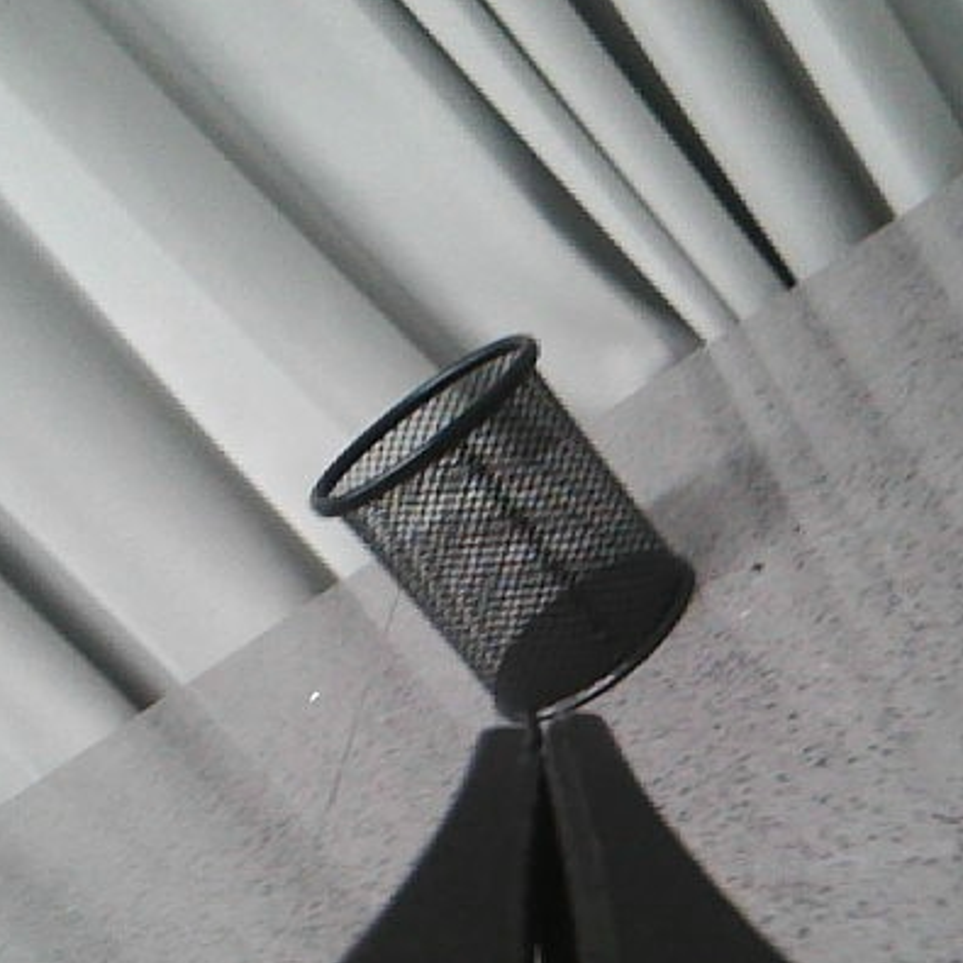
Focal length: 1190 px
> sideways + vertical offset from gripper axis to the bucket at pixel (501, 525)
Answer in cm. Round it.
1 to the left, 6 down
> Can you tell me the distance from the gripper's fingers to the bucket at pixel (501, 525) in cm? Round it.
24
